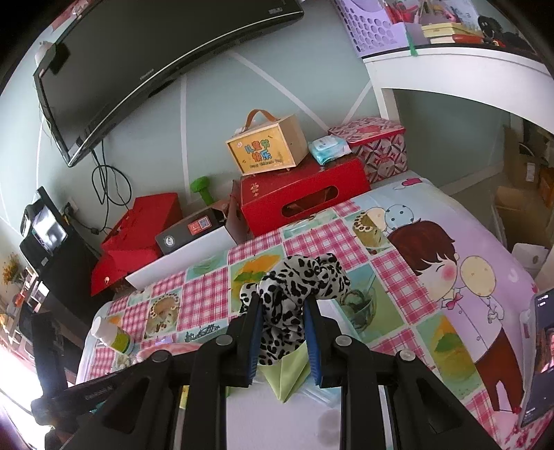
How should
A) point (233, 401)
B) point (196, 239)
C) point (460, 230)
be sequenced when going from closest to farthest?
point (233, 401) < point (460, 230) < point (196, 239)

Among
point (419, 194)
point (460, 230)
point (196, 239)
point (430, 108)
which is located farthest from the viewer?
point (430, 108)

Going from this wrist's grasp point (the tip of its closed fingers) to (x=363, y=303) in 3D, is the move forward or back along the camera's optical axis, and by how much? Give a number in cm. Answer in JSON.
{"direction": "forward", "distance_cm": 12.7}

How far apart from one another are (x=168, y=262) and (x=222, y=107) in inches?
19.69

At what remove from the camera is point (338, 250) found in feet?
1.116

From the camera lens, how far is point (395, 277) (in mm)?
260

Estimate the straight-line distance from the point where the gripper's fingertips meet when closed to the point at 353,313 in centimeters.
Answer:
16.3

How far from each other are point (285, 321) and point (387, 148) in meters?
0.590

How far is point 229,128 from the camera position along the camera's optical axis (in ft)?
1.992

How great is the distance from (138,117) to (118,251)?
461 millimetres

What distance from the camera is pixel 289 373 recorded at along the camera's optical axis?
0.633 ft

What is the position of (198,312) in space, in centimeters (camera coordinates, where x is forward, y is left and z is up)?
(35.9, 15.3, -12.5)

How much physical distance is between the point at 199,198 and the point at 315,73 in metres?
0.605

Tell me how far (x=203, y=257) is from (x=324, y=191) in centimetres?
34.3

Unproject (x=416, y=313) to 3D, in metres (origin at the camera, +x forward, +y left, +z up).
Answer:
(0.210, -0.165, -0.084)

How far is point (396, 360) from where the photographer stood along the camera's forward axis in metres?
0.062

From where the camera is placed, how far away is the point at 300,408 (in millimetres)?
184

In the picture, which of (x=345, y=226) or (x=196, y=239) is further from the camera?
(x=196, y=239)

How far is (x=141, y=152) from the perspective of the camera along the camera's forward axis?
1.949ft

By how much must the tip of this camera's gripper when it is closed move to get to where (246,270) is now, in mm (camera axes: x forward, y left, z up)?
(261, 64, -13)

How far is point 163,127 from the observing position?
1.840 feet

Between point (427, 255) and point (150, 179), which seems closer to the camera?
point (427, 255)

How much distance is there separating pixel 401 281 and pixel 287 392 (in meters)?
0.200

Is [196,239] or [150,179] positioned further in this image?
[150,179]

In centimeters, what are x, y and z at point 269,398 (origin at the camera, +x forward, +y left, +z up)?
(20.5, 1.4, -18.3)

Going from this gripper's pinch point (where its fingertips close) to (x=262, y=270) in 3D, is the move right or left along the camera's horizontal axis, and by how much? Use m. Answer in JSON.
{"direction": "left", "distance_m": 0.034}

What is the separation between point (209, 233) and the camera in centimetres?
48.7
